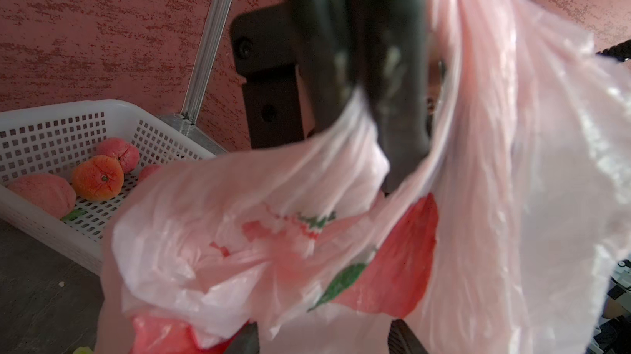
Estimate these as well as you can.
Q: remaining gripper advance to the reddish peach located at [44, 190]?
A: The remaining forward travel before the fingers are even with the reddish peach located at [44, 190] is 231 mm.
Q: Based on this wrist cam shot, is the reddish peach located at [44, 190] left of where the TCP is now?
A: yes
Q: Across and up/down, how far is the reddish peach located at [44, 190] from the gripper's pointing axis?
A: In the gripper's own frame, pointing the fingers straight at the reddish peach located at [44, 190] calls for a shift of 357 mm to the left and 64 mm down.
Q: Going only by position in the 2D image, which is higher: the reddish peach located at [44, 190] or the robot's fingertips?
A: In the 2D image, the reddish peach located at [44, 190] appears higher than the robot's fingertips.
